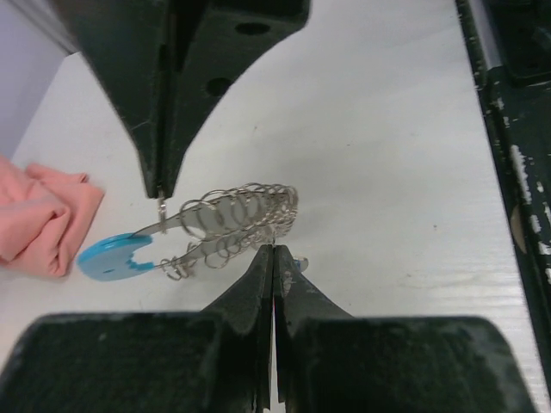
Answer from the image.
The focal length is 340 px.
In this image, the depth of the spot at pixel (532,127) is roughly 23.8 cm.
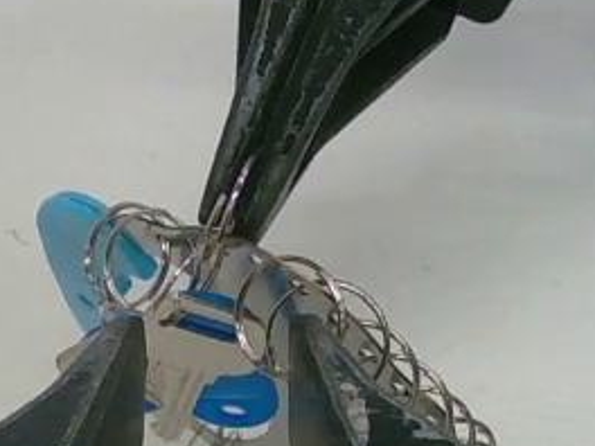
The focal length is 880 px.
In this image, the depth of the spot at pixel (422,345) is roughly 36.6 cm.
